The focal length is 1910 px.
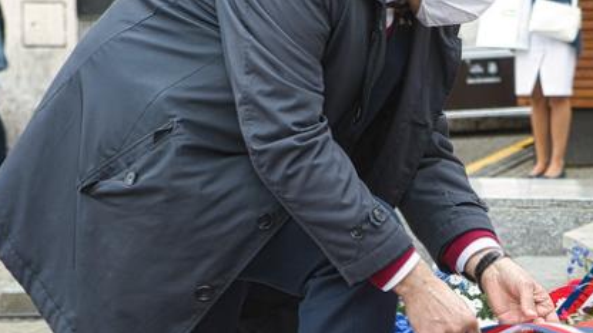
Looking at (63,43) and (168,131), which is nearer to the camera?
(168,131)

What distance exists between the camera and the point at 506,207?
300 inches

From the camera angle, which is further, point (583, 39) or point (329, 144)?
point (583, 39)

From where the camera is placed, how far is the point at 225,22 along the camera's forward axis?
3214 mm

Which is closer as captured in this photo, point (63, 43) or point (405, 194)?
point (405, 194)

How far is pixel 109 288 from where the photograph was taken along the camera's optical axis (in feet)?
10.7

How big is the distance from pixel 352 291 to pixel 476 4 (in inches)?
21.3

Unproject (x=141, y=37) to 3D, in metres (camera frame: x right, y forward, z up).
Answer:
(-0.27, 3.36, 0.22)

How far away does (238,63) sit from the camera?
318cm

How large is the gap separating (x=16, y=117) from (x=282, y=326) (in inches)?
415

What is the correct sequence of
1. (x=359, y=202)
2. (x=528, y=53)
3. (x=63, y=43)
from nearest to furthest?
(x=359, y=202) → (x=528, y=53) → (x=63, y=43)

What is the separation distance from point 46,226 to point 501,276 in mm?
867

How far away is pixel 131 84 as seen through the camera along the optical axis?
130 inches

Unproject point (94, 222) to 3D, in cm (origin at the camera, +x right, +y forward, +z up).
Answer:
(-34, 327, -10)

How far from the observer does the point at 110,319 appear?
10.7ft

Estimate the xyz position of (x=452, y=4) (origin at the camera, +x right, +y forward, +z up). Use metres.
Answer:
(0.27, 3.35, 0.28)

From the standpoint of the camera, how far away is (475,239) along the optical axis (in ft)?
12.1

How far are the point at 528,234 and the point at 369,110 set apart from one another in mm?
4205

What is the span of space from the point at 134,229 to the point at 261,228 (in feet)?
0.71

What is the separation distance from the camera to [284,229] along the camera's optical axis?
11.2 ft

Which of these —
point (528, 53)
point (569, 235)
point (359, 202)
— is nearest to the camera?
point (359, 202)

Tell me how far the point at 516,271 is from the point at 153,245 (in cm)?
76

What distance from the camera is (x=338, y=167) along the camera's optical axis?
320 centimetres
